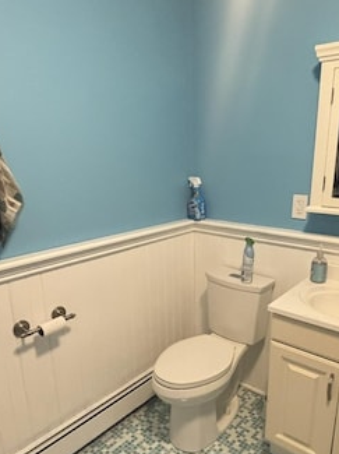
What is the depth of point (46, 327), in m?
1.418
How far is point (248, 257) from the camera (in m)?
1.863
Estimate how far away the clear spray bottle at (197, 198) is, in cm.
210.1
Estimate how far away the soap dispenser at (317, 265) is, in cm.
167.3
